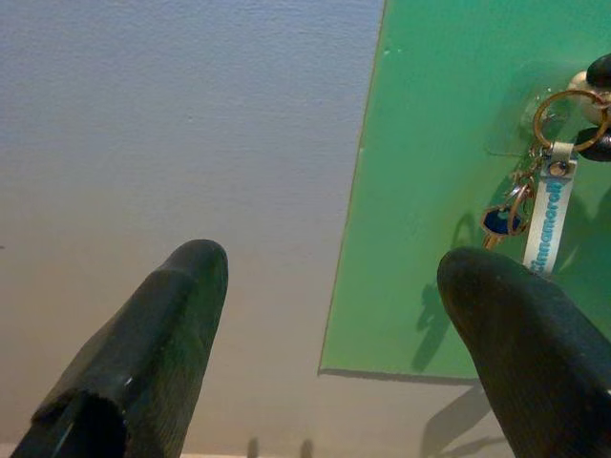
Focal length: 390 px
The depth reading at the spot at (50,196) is 29 cm.
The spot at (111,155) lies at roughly 26 cm from the camera.
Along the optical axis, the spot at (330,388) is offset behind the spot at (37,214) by 20 cm.
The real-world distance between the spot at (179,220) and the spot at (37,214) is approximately 11 cm.
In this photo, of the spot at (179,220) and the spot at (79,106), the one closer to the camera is the spot at (79,106).
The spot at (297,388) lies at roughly 50 cm from the camera.
